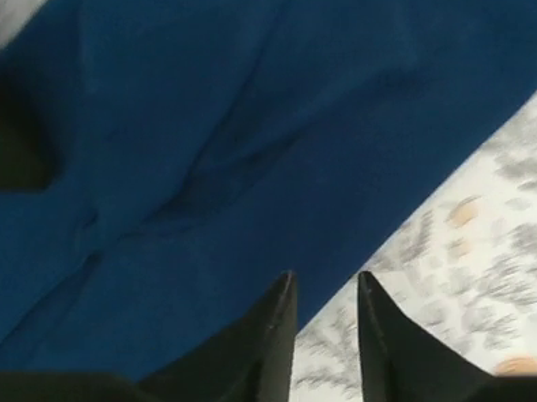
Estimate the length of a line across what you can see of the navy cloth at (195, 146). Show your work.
Real size ≈ 20.4 cm
Edges: (49, 1), (337, 287)
Size in the image = √((337 - 49)² + (287 - 1)²) = 406 px
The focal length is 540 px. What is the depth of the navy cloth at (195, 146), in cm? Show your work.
Distance = focal length × real size / size in the image = 540 × 20.4 / 406 = 27.1 cm
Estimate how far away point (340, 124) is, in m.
0.276
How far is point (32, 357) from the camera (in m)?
0.278
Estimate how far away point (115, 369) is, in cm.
28.3
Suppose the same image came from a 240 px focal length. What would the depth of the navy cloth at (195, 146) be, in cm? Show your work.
Distance = focal length × real size / size in the image = 240 × 20.4 / 406 = 12.1 cm
